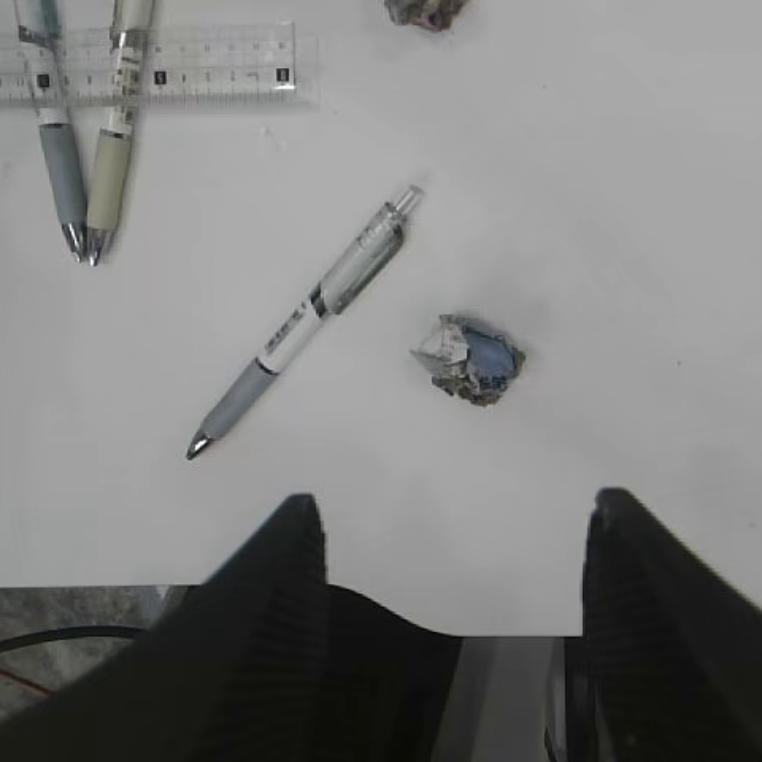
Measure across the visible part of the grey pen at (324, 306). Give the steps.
Real span ~ 14.8 cm
Edges: (195, 457), (421, 193)
Span in the image = sqrt((421 - 195)**2 + (457 - 193)**2) = 348 px
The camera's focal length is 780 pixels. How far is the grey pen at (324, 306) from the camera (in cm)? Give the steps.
Depth = focal length * real span / span in the image = 780 * 14.8 / 348 = 33.2 cm
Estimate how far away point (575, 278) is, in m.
0.303
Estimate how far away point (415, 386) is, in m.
0.320
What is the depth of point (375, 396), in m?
0.323
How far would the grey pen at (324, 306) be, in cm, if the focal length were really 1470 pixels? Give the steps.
Depth = focal length * real span / span in the image = 1470 * 14.8 / 348 = 62.5 cm
